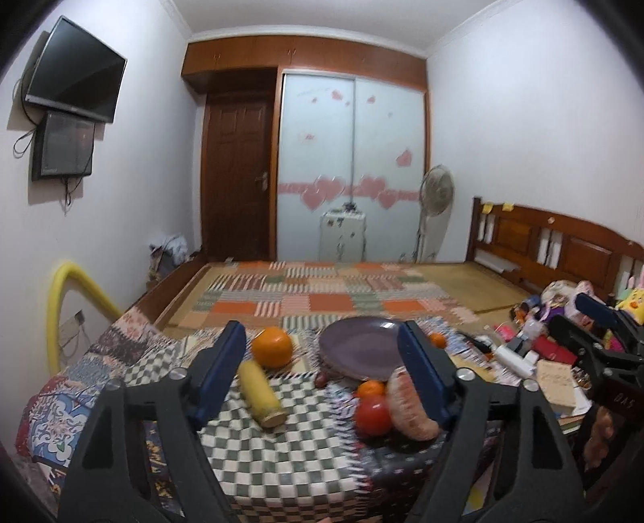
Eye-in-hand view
Farther one, point x=327, y=457 or point x=374, y=52? Reply in plain English.
Point x=374, y=52 is further.
please estimate depth for the tomato at x=373, y=416
Reply in plain English.
Somewhere near 0.22 m.
Check which of point x=162, y=119 and point x=293, y=445 is farther from the camera. Reply in plain English.
It's point x=162, y=119.
Tell me if point x=381, y=154 is beyond 5 m from the camera. Yes or no?
no
How distant is the tomato at x=373, y=416 from point x=381, y=154? Reply in plain English.
Best guess: 2.34 m.
